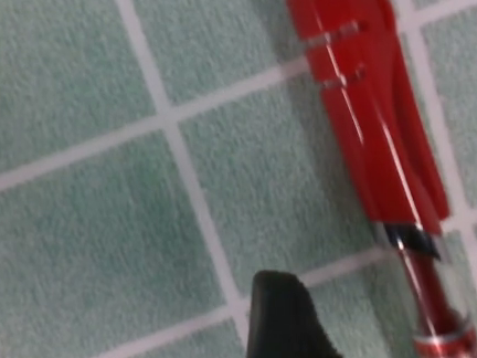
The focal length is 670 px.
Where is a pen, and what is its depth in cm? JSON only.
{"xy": [342, 17], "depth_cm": 10.6}
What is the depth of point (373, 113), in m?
0.109
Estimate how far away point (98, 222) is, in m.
0.117
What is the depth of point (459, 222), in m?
0.126
